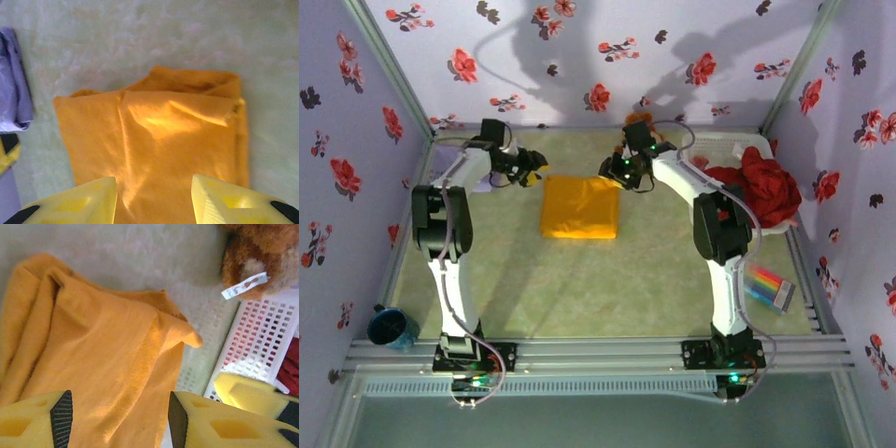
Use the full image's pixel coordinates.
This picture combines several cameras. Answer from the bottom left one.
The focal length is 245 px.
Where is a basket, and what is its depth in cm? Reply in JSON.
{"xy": [266, 336], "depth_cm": 42.8}
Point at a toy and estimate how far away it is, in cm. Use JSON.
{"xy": [266, 224], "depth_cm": 28.2}
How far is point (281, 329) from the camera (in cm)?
41.4
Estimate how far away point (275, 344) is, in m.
0.413
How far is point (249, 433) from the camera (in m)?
0.067
